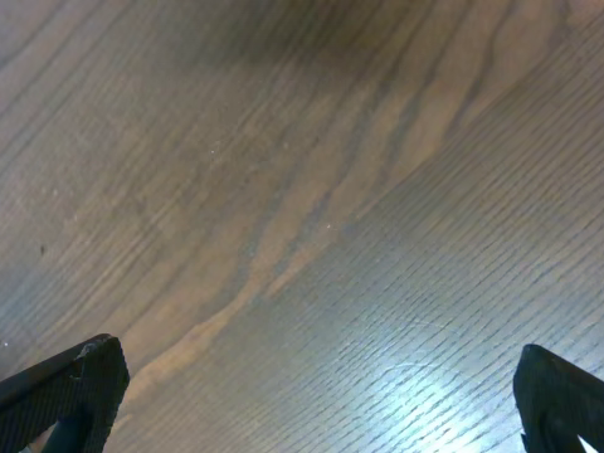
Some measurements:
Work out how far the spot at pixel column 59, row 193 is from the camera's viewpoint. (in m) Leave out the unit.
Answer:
0.290
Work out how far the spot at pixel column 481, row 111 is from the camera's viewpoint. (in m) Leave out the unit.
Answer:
0.212
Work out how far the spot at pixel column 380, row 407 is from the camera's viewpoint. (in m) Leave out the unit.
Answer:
0.245
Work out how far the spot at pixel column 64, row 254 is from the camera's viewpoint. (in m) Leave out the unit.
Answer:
0.295
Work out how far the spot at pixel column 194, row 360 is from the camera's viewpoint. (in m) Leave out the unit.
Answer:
0.276
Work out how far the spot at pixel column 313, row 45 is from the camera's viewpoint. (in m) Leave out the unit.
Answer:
0.232
